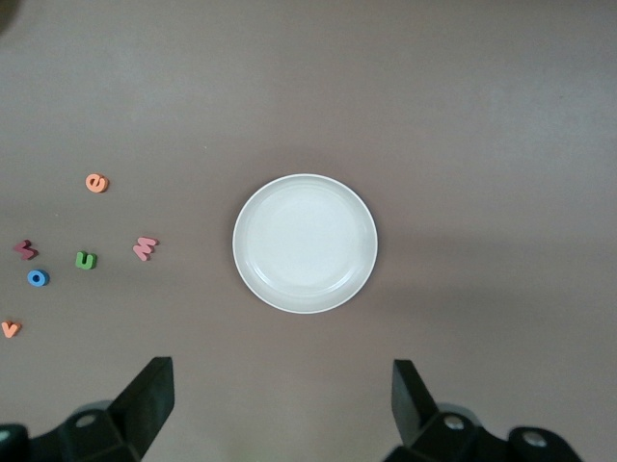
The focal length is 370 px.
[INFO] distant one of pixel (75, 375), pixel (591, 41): pixel (75, 375)
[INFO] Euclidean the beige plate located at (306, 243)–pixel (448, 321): 10 in
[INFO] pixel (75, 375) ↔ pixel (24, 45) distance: 19 in
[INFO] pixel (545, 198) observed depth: 21 in
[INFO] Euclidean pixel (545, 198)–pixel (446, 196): 6 in
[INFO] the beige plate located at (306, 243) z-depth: 21 in
